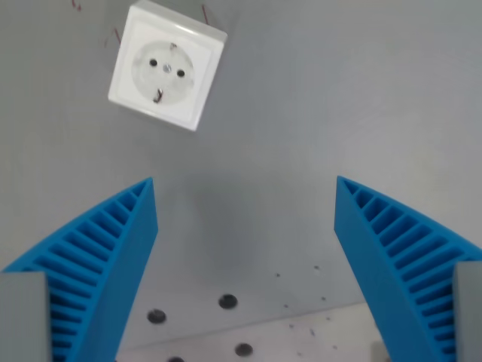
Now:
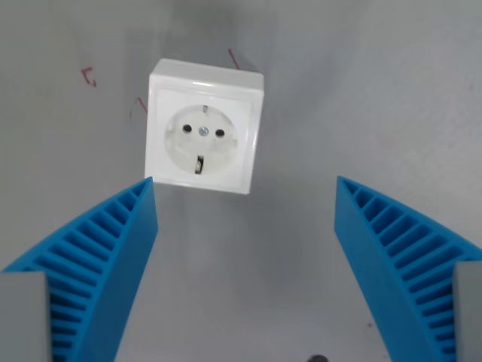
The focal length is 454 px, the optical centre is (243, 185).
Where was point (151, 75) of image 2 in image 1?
[132, 7]
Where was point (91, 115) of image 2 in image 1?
[69, 36]
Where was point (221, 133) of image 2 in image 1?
[182, 74]
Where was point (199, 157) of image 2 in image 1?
[159, 90]
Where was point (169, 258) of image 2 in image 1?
[114, 182]
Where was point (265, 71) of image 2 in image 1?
[230, 32]
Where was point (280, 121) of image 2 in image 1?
[234, 79]
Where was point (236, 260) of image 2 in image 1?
[173, 195]
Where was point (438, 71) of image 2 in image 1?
[370, 65]
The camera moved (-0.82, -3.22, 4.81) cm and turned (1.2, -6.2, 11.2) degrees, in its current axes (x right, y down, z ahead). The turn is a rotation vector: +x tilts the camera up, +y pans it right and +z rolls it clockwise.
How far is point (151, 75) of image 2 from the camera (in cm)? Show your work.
In image 1: (132, 7)
Lens distortion: small
Without the rotation = (132, 7) rotated by (-1.2, 6.2, -11.2) degrees = (153, 41)
Shift in y = 41 − 75 = -34 px
Pixels from centre = 41 − 185 = -144 px
Depth = (focal length × move down − pixels from centre × move ahead) ÷ shift = (454 × (-3.22) − (-144) × 4.81) ÷ (-34) = (-1461.88 − (-692.64)) ÷ (-34) = -769.24 ÷ (-34) = 22.6 cm
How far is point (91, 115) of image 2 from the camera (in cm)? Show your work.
In image 1: (69, 36)
Lens distortion: small
Without the rotation = (69, 36) rotated by (-1.2, 6.2, -11.2) degrees = (101, 82)
Shift in y = 82 − 115 = -33 px
Pixels from centre = 82 − 185 = -103 px
Depth = (focal length × move down − pixels from centre × move ahead) ÷ shift = (454 × (-3.22) − (-103) × 4.81) ÷ (-33) = (-1461.88 − (-495.43)) ÷ (-33) = -966.45 ÷ (-33) = 29.3 cm
